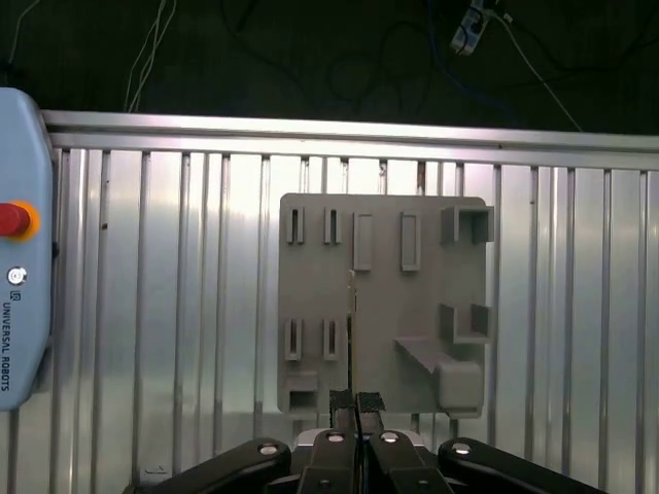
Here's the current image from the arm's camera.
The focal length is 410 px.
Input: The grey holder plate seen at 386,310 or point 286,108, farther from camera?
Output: point 286,108
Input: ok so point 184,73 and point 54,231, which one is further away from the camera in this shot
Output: point 184,73
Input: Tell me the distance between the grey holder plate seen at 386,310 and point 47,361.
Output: about 33.8 centimetres
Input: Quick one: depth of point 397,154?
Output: about 41.8 centimetres
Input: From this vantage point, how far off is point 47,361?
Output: about 39.8 centimetres
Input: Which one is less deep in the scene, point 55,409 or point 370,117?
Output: point 55,409
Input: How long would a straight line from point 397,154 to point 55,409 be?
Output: about 42.7 centimetres
